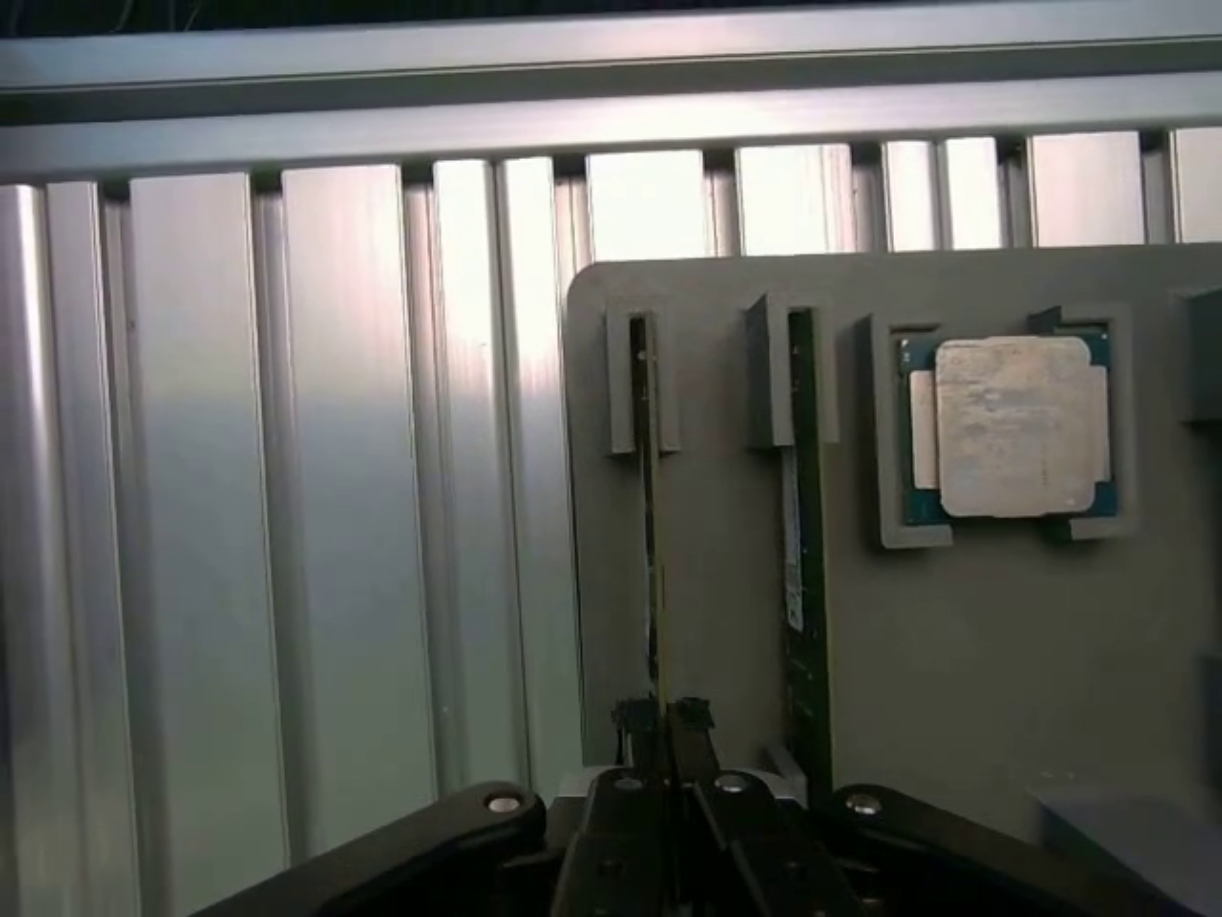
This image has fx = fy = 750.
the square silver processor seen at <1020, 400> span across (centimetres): 4.1
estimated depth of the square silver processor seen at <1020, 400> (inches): 7.0
